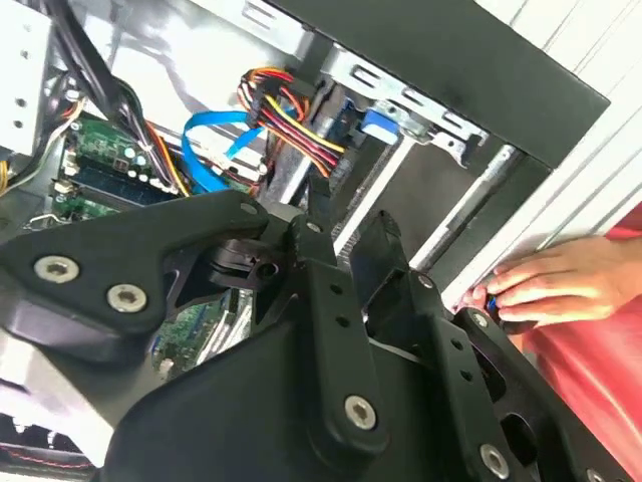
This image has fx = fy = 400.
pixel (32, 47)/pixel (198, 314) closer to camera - Pixel (32, 47).
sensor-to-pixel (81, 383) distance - 2.5 inches.
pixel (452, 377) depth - 3.3 inches.
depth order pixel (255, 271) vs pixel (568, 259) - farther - Pixel (568, 259).
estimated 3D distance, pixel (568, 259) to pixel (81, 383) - 18.6 inches.
